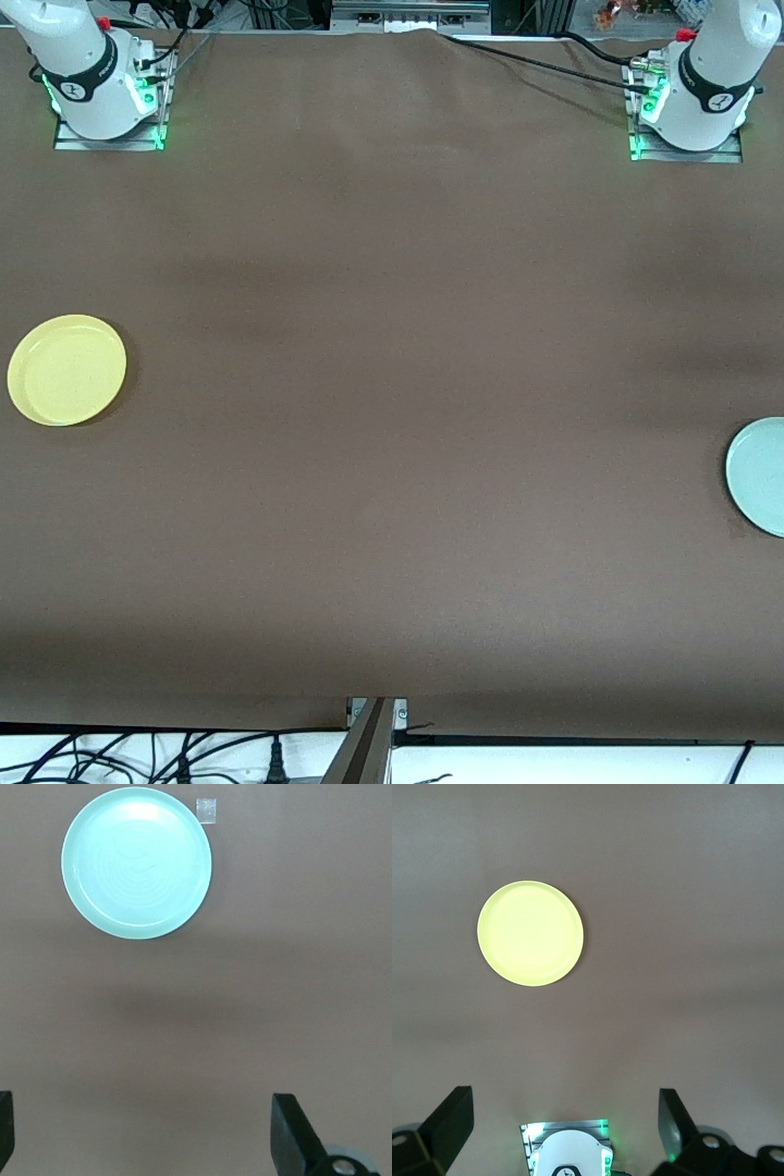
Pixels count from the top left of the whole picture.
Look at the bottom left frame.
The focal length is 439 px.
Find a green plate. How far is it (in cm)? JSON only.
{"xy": [137, 862], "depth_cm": 54.9}
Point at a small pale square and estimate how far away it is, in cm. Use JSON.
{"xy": [206, 809], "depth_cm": 53.6}
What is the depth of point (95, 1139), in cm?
63.1
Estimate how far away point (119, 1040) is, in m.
0.599
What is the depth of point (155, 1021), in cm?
59.2
